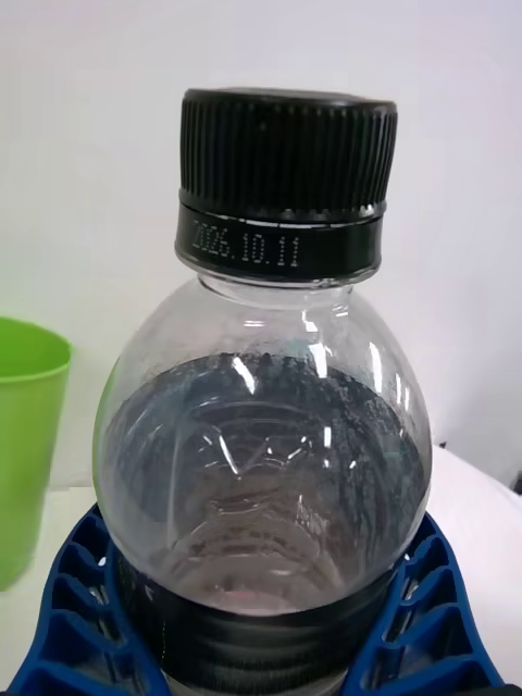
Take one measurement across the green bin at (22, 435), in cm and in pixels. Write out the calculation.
Real size: about 22.9 cm
Edge pixels: (35, 325), (35, 546)
Apparent size = 546 - 325 = 221 px
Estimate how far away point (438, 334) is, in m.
0.871
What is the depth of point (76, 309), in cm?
48.4
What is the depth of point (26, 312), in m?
0.460
